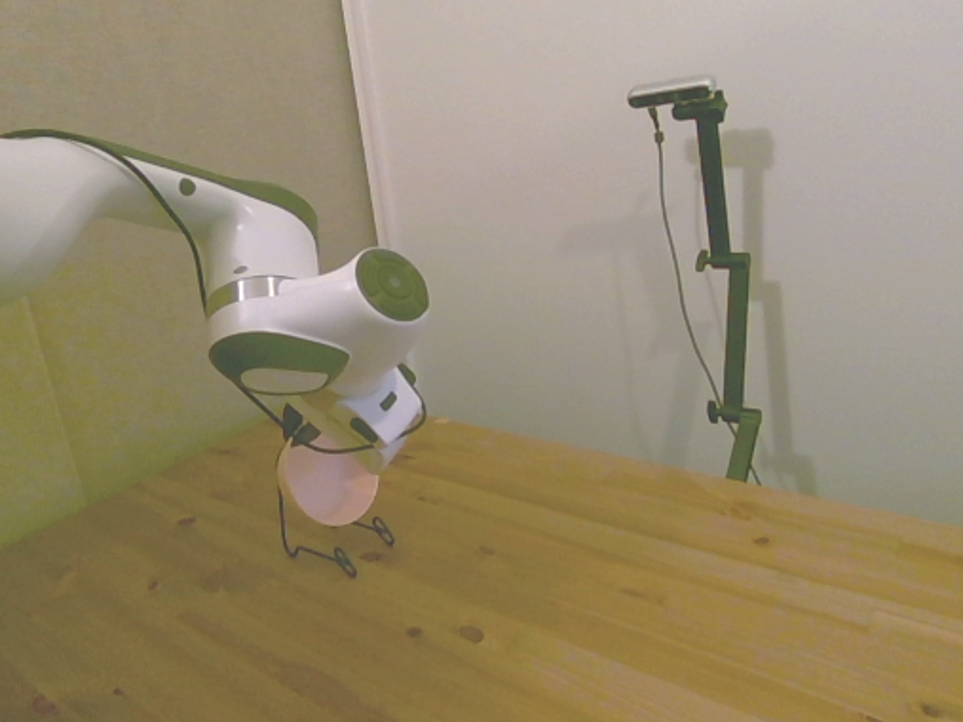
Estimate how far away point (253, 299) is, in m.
0.58
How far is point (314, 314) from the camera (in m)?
0.58
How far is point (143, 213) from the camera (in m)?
0.58
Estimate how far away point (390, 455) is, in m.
0.73
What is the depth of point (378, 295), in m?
0.58
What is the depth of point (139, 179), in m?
0.55
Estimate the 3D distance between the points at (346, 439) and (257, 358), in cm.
21.8
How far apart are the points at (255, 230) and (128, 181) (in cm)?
10.6
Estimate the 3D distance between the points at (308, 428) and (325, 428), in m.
0.04
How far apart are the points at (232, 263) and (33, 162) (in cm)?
16.9
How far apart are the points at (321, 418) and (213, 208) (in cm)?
26.0
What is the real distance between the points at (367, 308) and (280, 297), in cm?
6.9
